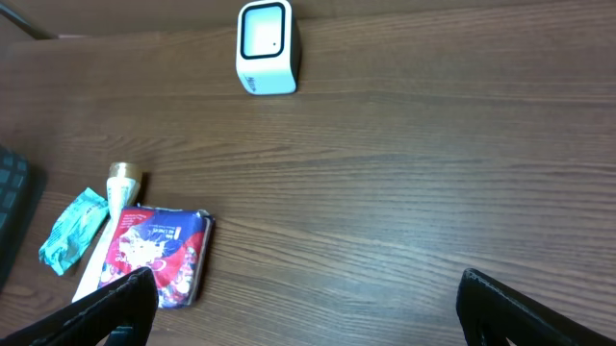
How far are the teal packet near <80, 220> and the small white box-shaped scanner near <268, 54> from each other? 39.9cm.
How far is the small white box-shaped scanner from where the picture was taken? 46.6cm.
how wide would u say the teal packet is 6.5cm.
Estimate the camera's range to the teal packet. 49.7cm.
